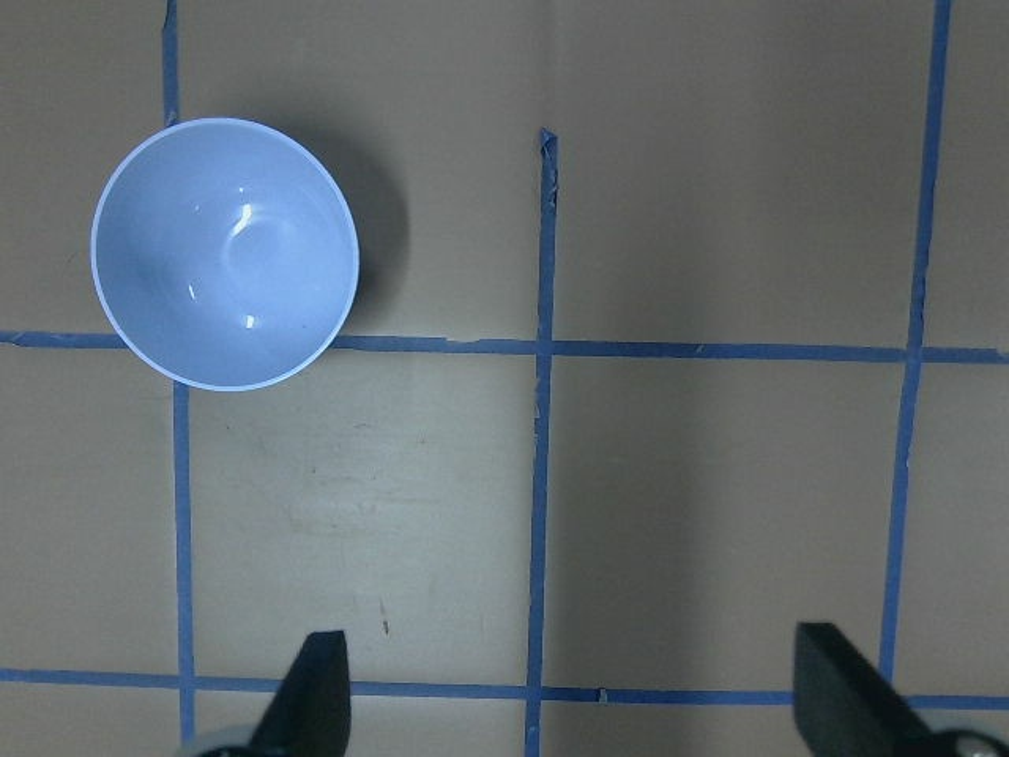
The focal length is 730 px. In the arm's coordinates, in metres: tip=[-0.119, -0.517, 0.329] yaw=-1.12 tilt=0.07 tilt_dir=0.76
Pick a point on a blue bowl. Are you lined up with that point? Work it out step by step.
Blue bowl: pixel (226, 261)
Going straight down, the gripper lands at: (541, 442)
Gap right in the picture ≈ -0.200 m
Gap up in the picture ≈ 0.124 m
Picture right, in the arm's axes = (cos(yaw), sin(yaw)) = (cos(-1.12), sin(-1.12)) = (0.436, -0.900)
Picture up, in the arm's axes = (-sin(yaw), cos(yaw)) = (0.900, 0.436)
Move = gap right * picture right + gap up * picture up = -0.200 * (0.436, -0.900) + 0.124 * (0.900, 0.436) = (0.024, 0.234) m
New position = tip + move = (-0.119, -0.517) + (0.024, 0.234) = (-0.095, -0.283) m
Length of the move = sqrt(0.024^2 + 0.234^2) = 0.235 m
Lined up (within 0.02 m)? 0.235 >= 0.02, so no
